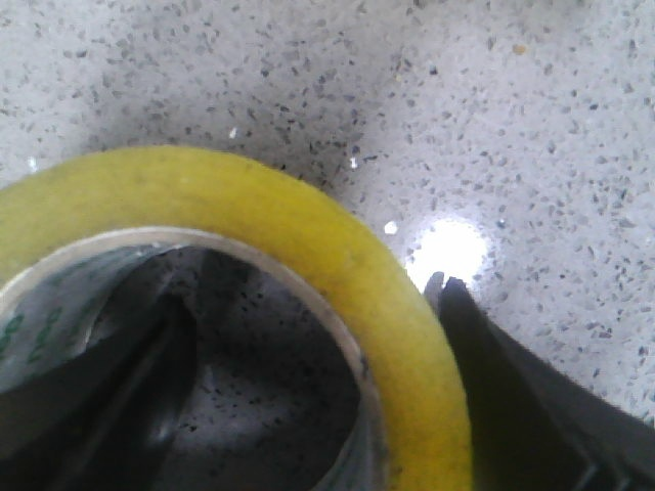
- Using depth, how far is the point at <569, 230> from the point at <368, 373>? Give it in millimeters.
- ~78 millimetres
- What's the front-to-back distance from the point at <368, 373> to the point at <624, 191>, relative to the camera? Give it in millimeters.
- About 47 millimetres further away.
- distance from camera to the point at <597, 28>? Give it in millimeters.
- 136 millimetres, roughly.
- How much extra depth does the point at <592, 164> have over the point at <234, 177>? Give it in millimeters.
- The point at <592, 164> is 46 millimetres farther back.
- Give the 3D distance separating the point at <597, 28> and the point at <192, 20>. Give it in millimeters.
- About 110 millimetres.
